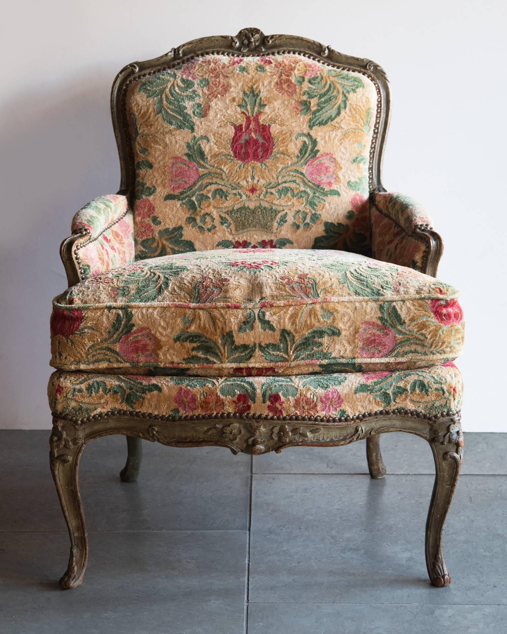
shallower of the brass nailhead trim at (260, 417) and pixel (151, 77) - the brass nailhead trim at (260, 417)
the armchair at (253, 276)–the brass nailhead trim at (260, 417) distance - 0.24 metres
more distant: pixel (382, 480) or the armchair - pixel (382, 480)
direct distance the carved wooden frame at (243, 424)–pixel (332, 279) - 0.28 metres
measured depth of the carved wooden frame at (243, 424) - 1.66 metres
